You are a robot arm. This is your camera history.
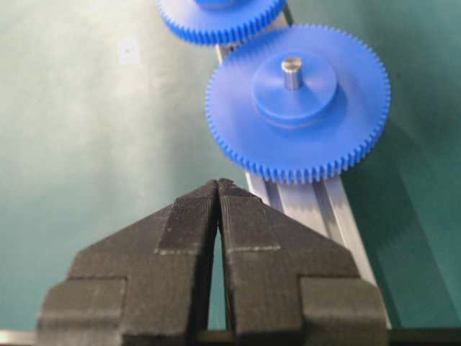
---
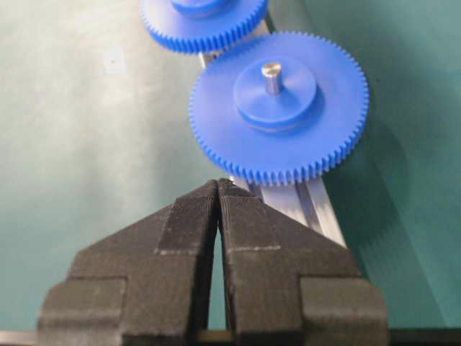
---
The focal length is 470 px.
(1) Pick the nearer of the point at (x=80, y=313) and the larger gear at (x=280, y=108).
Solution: the point at (x=80, y=313)
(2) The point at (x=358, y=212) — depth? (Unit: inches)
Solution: 12.5 inches
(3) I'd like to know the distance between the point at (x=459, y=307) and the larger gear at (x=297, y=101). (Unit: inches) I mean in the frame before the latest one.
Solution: 6.1 inches
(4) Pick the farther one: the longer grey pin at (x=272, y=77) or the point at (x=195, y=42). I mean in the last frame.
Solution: the point at (x=195, y=42)
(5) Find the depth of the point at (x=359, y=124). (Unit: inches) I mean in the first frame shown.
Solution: 11.2 inches
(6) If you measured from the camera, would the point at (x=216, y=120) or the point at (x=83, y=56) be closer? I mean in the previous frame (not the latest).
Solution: the point at (x=216, y=120)
